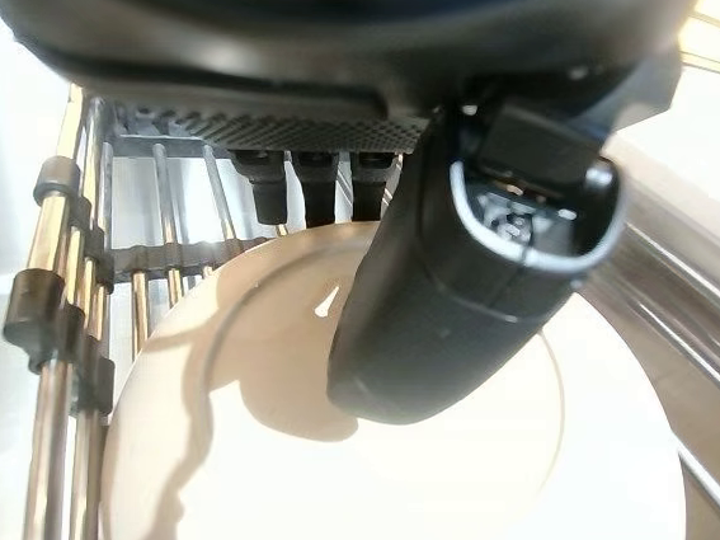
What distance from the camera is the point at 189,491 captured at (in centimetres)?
8.8

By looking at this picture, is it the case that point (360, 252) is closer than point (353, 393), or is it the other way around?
point (353, 393)

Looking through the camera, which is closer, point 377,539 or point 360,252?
point 377,539

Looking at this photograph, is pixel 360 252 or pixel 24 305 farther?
pixel 360 252

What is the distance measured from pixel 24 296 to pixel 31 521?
0.168 ft

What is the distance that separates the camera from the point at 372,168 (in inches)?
4.61

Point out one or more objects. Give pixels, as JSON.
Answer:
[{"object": "metal drying rack", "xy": [57, 333]}]

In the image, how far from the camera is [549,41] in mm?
45

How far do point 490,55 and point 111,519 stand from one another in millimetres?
117

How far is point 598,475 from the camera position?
9.8 centimetres

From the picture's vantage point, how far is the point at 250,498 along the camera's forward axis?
87 millimetres

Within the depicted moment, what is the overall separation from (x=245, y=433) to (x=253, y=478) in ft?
0.035

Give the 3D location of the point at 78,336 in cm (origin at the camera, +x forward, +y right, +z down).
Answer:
(11.1, -8.2, 1.9)

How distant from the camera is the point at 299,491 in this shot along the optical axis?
8.8 centimetres

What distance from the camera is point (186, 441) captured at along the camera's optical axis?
0.311ft

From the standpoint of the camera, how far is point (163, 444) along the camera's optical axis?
9.5 cm

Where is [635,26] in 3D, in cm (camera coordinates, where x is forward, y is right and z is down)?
(4.4, 3.1, -2.8)

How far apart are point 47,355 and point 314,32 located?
106 millimetres
